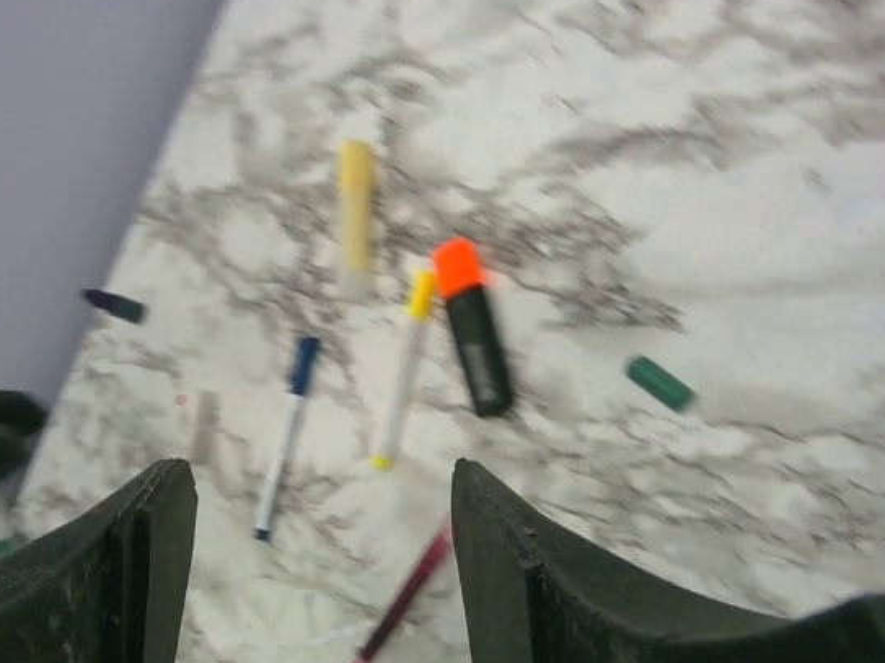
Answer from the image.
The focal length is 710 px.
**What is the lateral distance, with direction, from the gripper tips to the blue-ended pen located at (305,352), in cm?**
2.2 cm to the left

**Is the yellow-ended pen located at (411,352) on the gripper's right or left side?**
right

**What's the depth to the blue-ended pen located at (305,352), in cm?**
roughly 48.5 cm

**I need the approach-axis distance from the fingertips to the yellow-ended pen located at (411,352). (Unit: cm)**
roughly 21.0 cm

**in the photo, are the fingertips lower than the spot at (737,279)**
yes

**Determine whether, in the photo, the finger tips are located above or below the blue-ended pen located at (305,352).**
below

